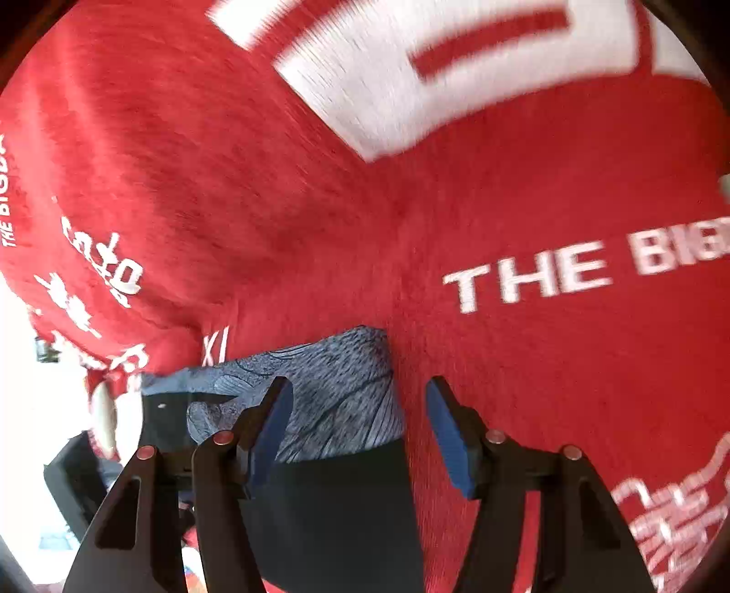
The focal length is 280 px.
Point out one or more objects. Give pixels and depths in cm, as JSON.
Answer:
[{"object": "pants", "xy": [337, 510], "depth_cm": 14.5}, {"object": "red blanket", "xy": [456, 205], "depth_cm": 13.9}]

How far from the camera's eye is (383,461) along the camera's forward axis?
0.139 meters

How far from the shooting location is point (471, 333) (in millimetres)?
133

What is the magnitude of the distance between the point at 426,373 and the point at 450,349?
19 millimetres

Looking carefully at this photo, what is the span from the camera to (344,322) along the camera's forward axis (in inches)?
7.18

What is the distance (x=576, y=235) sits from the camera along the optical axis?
0.105 metres

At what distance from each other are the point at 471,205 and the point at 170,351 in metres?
0.503

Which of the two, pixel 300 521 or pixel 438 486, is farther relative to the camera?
pixel 300 521

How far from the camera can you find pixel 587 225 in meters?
0.101

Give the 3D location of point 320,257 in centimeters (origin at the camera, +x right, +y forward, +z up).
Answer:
(-2.8, 19.9, 3.8)

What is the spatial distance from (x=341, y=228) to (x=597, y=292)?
0.513 ft

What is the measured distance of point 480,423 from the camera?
8.4 centimetres

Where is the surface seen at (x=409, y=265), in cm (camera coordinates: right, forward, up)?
(2.9, 15.9, 2.6)

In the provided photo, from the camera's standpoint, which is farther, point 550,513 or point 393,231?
point 393,231

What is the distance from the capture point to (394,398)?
0.141 meters

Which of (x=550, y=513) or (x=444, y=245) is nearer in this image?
(x=550, y=513)

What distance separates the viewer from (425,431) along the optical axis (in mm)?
137

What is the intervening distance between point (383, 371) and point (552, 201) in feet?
0.419
